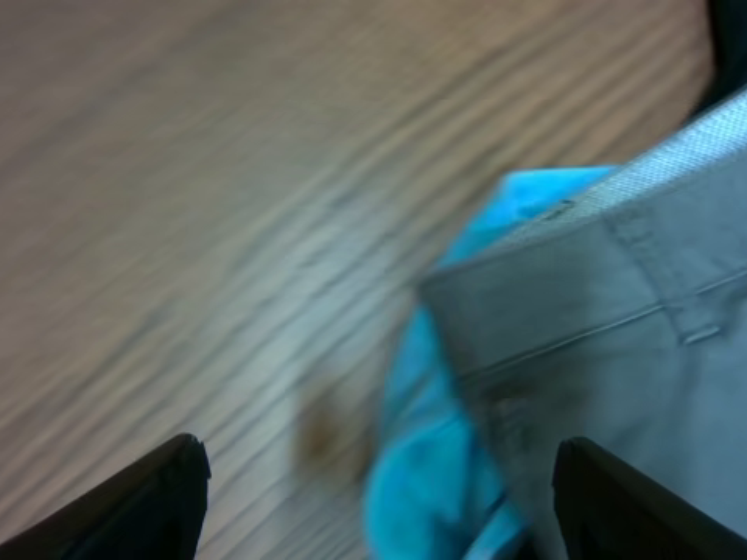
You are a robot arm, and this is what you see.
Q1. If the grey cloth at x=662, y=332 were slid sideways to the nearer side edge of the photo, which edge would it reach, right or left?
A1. right

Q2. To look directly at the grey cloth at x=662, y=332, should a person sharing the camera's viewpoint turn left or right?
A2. right

